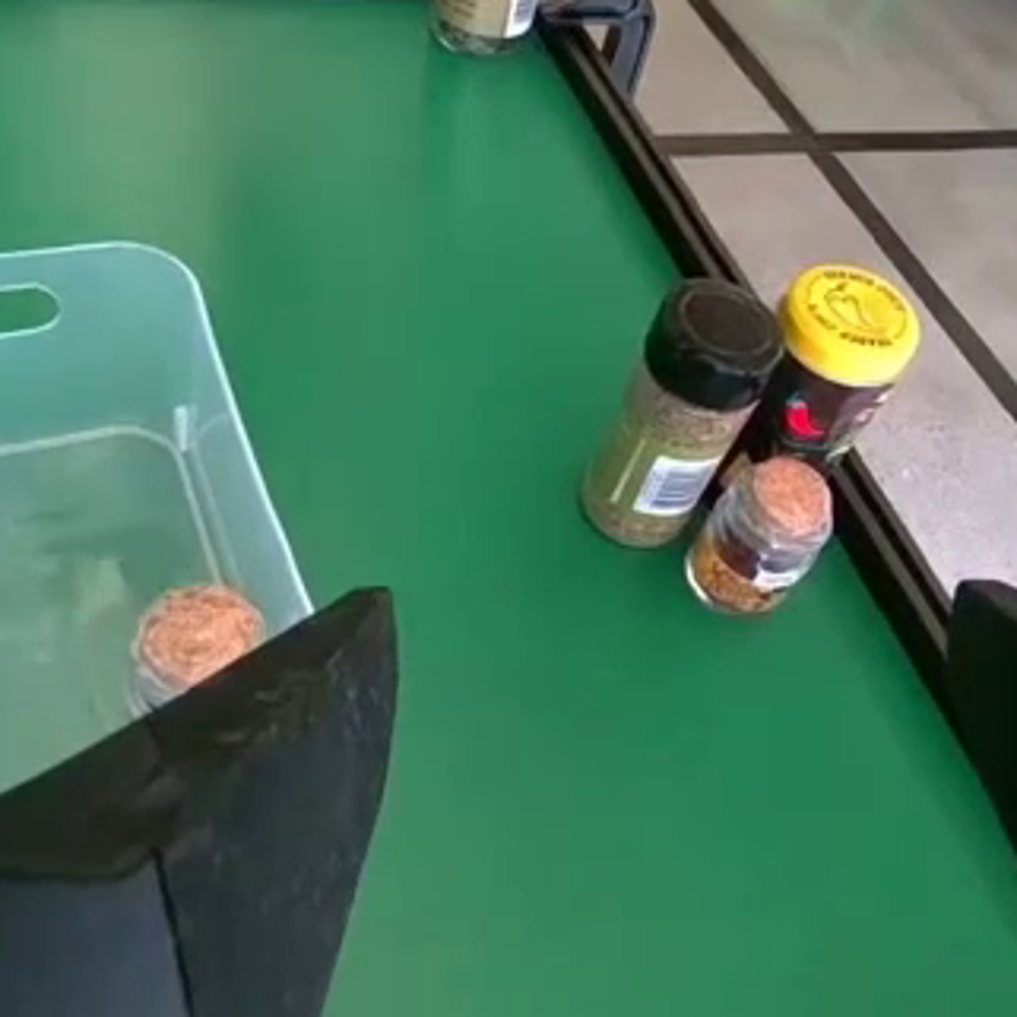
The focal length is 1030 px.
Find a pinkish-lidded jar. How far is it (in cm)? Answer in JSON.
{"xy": [194, 638], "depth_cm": 28.0}
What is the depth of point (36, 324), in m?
0.376
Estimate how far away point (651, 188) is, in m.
0.547
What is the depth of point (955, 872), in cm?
36.2
